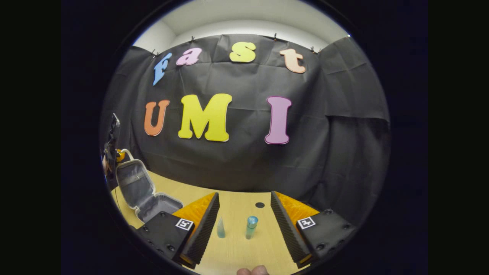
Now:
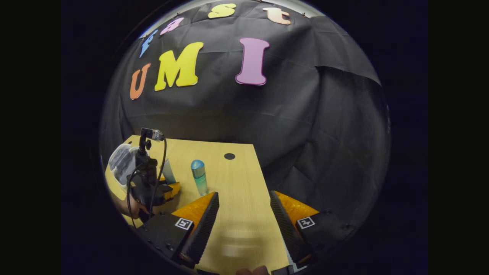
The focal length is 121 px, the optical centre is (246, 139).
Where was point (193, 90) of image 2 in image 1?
[224, 147]
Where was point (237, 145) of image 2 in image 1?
[264, 194]
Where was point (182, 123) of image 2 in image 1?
[211, 175]
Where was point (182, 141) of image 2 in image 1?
[210, 190]
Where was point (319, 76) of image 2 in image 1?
[329, 124]
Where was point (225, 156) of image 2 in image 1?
[256, 204]
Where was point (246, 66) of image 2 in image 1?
[274, 127]
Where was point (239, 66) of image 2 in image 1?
[268, 127]
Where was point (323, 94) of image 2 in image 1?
[332, 141]
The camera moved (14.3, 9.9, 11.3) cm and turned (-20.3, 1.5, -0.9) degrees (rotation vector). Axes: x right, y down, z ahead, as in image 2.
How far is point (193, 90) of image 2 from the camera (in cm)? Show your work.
In image 1: (224, 147)
Lens distortion: too large to triangulate
Depth by eye: about 56.5 cm
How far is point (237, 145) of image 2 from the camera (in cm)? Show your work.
In image 1: (264, 194)
Lens distortion: too large to triangulate
Depth by eye: about 71.1 cm
